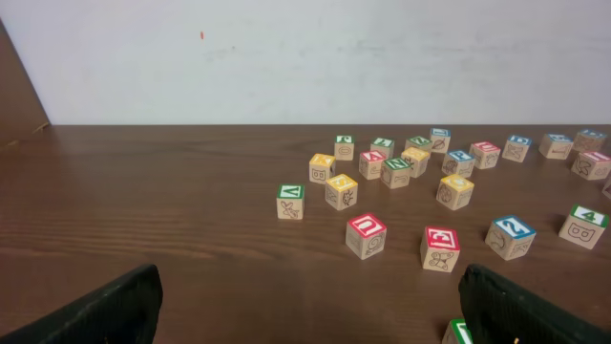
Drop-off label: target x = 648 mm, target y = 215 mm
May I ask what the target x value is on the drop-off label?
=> The target x value is 648 mm.
Estimate the depth separation of point column 517, row 63 relative to point column 390, row 210. I need it in inches.
=> 6.7
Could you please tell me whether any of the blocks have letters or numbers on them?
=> Yes, some of them do.
I'm trying to tell which is farther from the camera, point column 33, row 173 or point column 25, row 213.
=> point column 33, row 173
Is point column 44, row 35 farther from the camera than point column 409, row 181, or is it the other way around?
=> point column 44, row 35
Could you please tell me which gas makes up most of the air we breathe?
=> Nitrogen makes up most of the air we breathe.
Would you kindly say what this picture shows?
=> It shows a set of small wooden blocks with coloured faces spread across a dark brown wooden surface, with dark gripper fingers at the lower edges.
What is the depth value of the white wall located at column 305, row 57 (inches)?
=> 22.0
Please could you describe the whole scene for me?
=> Many small wooden blocks with red, green, blue and yellow faces are scattered over a dark wooden tabletop, mostly towards the right. A plain pale wall stands behind the table. Two black gripper fingers reach in from the lower left and lower right.
